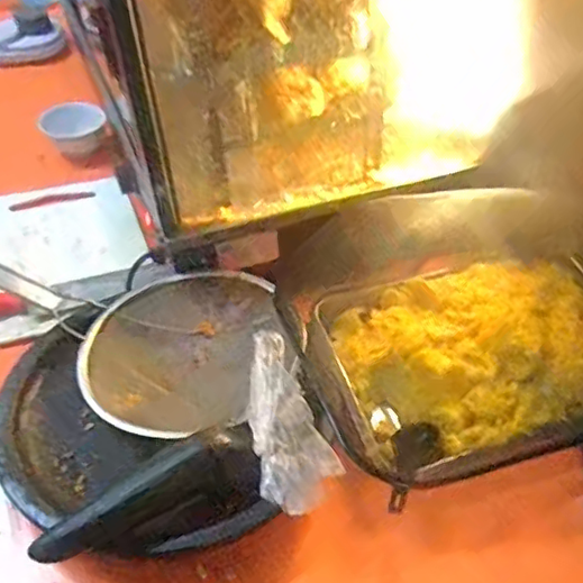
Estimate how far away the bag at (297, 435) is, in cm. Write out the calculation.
Edge pixels: (253, 339), (323, 489)
True span ~ 16.3 cm
Apparent span = sqrt((323 - 253)**2 + (489 - 339)**2) = 166 px
Focal length ~ 660 px
Distance from the camera = focal length * true span / apparent span = 660 * 16.3 / 166 = 64.8 cm
